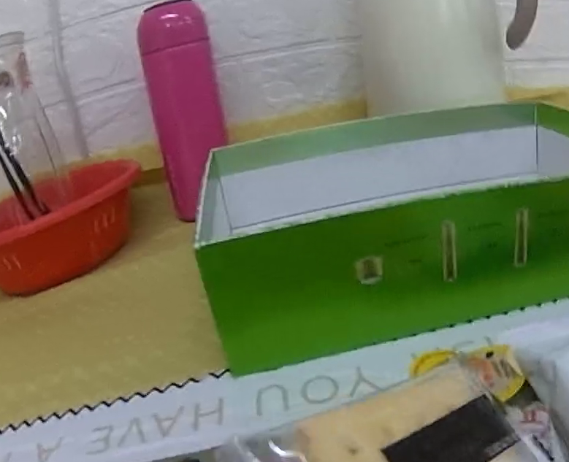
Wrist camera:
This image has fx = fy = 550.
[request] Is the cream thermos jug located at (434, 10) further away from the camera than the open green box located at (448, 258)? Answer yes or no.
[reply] Yes.
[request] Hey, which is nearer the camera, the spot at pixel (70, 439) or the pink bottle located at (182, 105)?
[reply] spot at pixel (70, 439)
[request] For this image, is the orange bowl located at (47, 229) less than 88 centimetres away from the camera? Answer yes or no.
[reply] Yes.
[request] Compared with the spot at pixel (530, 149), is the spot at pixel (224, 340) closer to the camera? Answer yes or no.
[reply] Yes.
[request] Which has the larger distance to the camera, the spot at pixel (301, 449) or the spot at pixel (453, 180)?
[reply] spot at pixel (453, 180)
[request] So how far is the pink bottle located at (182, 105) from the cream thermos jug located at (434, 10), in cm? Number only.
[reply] 22.0
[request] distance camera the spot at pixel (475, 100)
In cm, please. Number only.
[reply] 43.4
